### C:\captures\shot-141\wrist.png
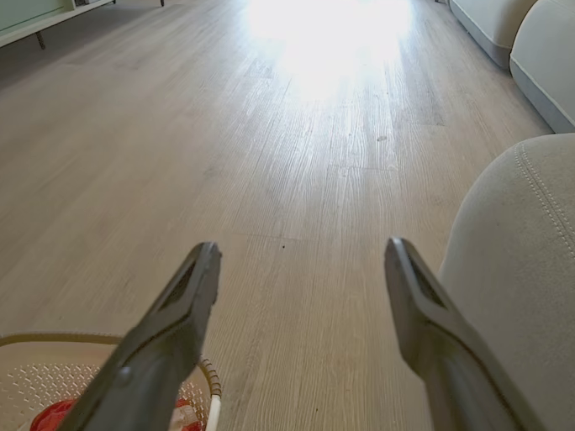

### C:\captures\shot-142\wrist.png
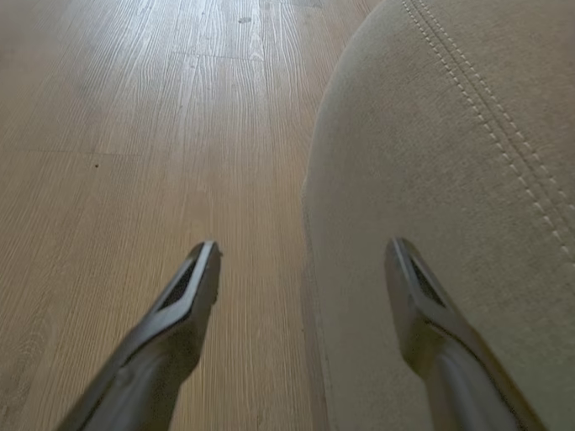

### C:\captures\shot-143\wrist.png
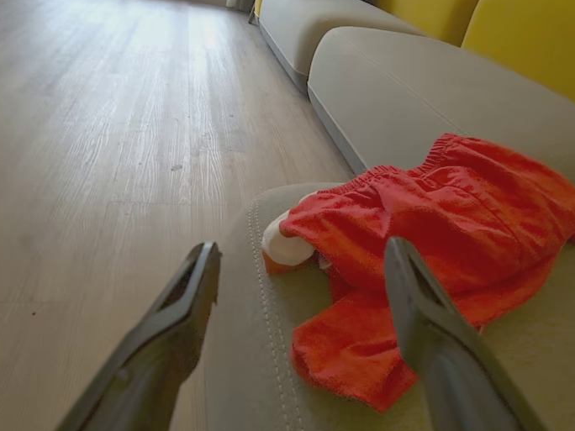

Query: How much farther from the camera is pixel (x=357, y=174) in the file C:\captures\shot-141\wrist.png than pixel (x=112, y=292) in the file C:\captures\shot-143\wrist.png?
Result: 28.8 centimetres.
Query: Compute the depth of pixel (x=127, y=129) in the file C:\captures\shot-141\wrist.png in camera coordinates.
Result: Approx. 121.9 centimetres.
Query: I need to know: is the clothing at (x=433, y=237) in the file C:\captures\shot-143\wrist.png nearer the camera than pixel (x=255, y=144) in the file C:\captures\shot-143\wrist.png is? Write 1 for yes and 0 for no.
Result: 1
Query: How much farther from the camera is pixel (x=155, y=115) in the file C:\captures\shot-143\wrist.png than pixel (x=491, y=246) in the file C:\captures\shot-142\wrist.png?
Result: 121.0 centimetres.
